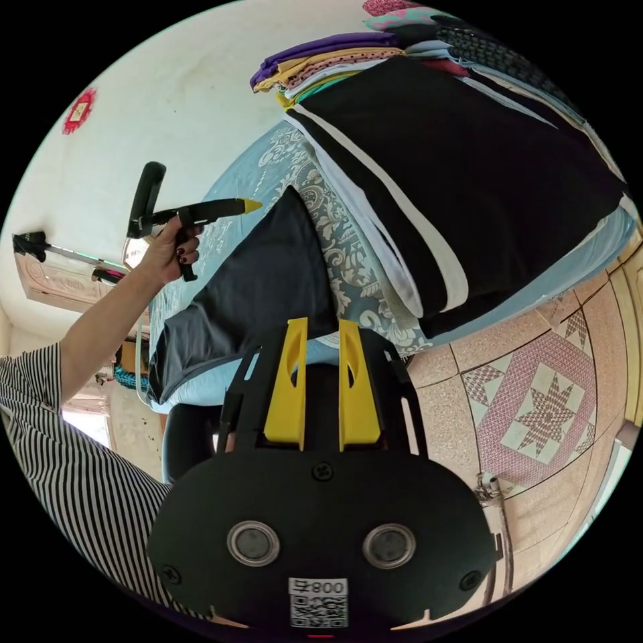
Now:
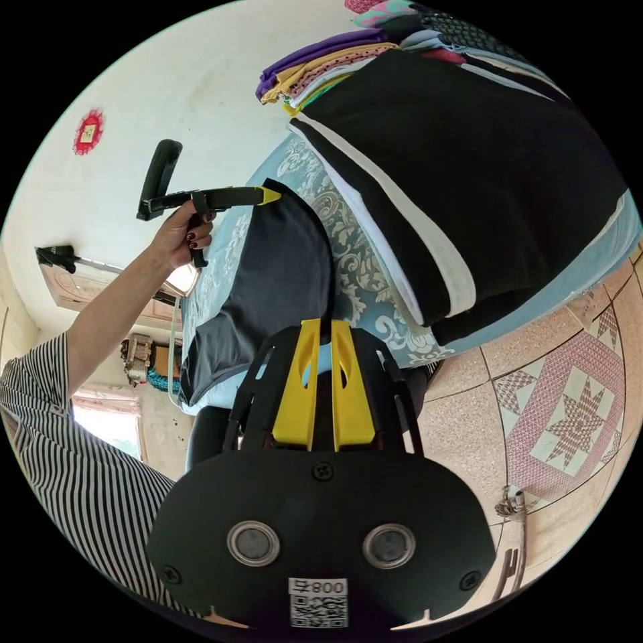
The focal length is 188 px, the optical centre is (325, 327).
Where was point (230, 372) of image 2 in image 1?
[203, 367]
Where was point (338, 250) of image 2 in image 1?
[323, 244]
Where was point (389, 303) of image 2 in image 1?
[374, 298]
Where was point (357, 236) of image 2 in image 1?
[342, 232]
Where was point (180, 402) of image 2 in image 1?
[149, 400]
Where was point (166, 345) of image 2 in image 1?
[132, 340]
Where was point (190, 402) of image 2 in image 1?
[160, 399]
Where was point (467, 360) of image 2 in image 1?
[436, 354]
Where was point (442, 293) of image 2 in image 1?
[441, 290]
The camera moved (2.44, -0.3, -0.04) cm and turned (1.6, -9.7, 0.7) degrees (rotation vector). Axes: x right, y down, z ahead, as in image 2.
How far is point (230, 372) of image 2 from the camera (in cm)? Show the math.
Same point in image 1: (203, 367)
Lens distortion: too large to triangulate
Depth by eye ≈ 53.7 cm
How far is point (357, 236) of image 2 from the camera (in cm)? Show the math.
Same point in image 1: (342, 232)
Lens distortion: too large to triangulate
Depth by eye ≈ 30.6 cm
